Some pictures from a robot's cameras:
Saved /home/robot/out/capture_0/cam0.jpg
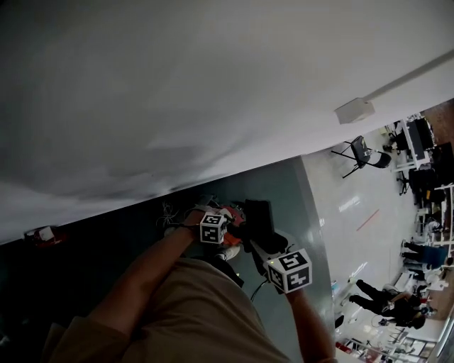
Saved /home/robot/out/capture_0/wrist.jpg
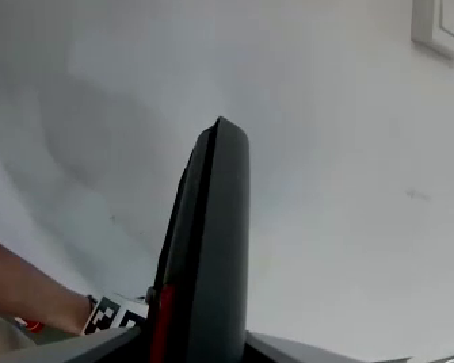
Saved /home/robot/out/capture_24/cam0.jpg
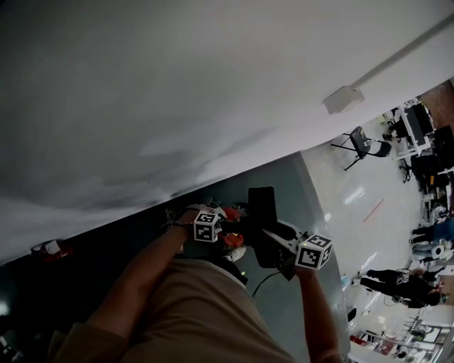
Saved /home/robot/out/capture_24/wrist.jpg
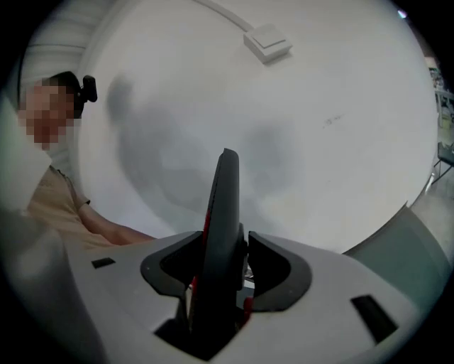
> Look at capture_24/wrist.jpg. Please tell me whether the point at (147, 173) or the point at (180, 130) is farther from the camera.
The point at (147, 173)
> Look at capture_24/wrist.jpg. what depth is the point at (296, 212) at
37 centimeters
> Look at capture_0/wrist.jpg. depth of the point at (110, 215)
39 centimeters
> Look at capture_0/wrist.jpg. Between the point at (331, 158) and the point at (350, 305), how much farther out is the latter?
16 centimeters
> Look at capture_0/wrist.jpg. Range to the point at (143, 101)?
28 centimeters
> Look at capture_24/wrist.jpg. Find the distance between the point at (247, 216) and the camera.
42 centimeters
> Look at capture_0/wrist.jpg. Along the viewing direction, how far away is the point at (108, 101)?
28 centimeters
